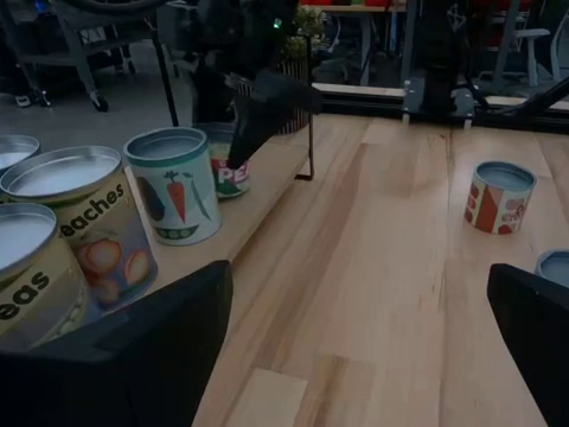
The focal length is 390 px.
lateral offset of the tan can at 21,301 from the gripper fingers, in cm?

left 15.6 cm

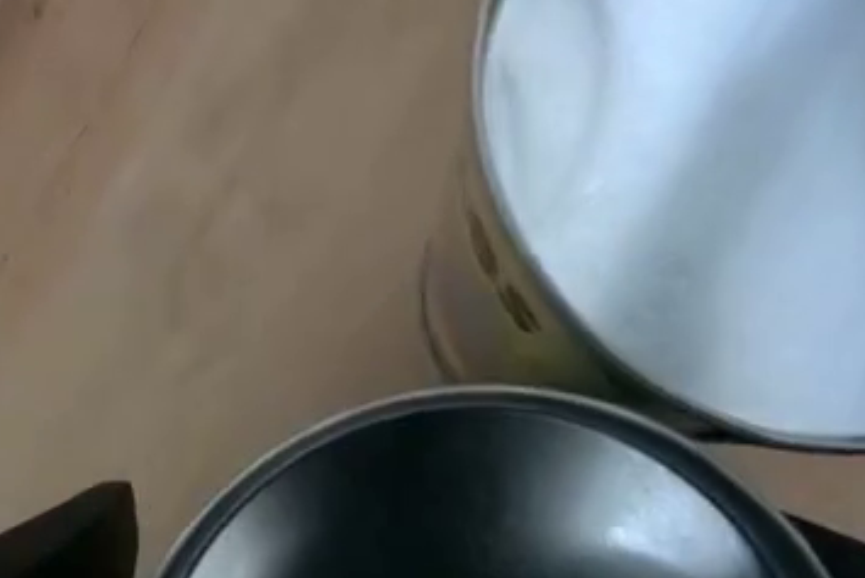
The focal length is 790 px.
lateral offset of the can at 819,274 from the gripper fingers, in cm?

right 3.9 cm

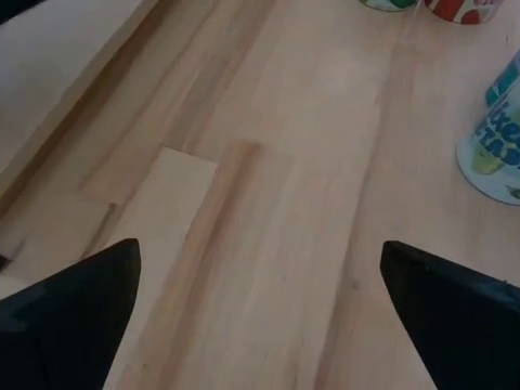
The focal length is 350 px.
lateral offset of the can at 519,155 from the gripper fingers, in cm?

right 14.7 cm

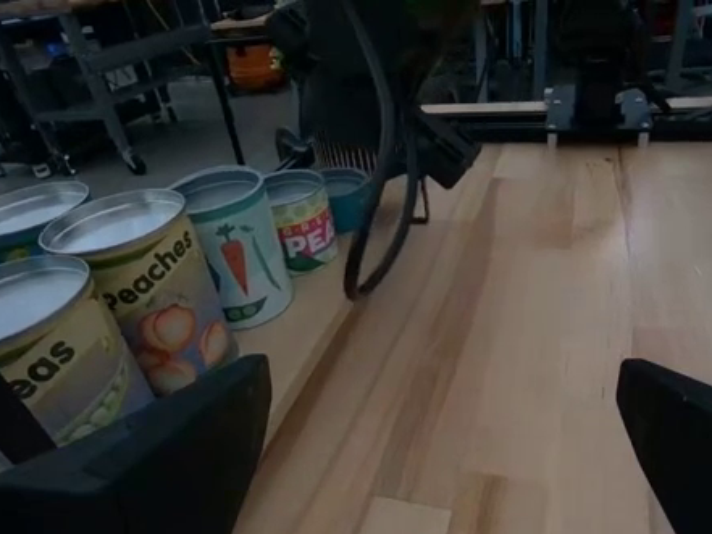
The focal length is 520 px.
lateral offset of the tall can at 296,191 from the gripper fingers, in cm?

left 9.5 cm

